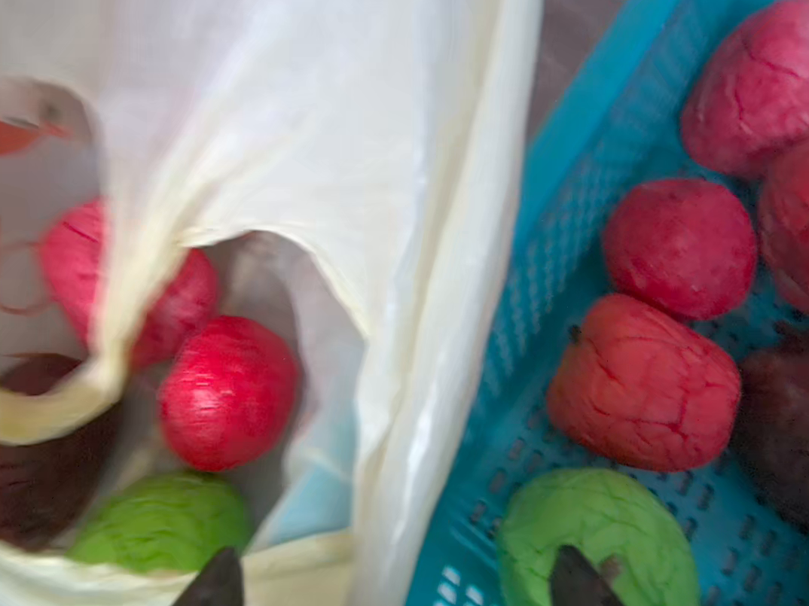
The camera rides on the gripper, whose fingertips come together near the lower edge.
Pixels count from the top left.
Does the green fruit seen at x=167, y=522 lie left or right of the jaws? Tell me briefly.
=> My answer: left.
How much more must the gripper move forward for its fingers to be level with the green fruit seen at x=167, y=522? Tell me briefly.
=> The green fruit seen at x=167, y=522: 6.2 centimeters.
